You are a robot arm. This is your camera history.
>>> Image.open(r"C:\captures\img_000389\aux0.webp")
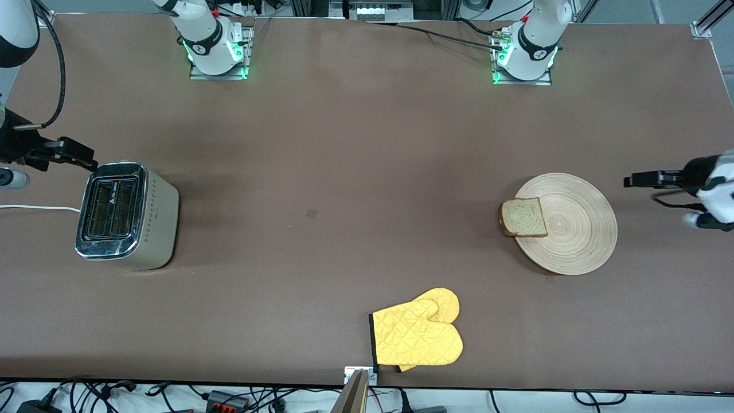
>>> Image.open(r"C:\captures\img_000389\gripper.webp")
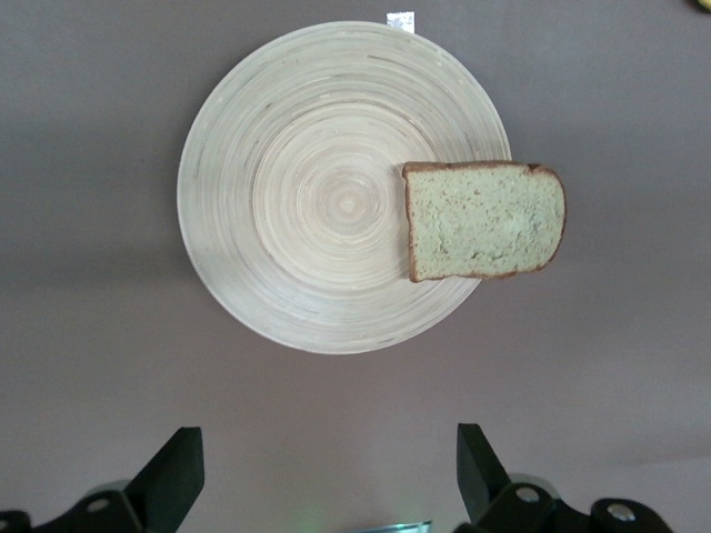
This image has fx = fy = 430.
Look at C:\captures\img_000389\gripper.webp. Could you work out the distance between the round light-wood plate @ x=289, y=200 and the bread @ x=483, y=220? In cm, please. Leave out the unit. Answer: 18
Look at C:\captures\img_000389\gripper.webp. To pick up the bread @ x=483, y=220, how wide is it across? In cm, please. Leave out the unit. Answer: 14
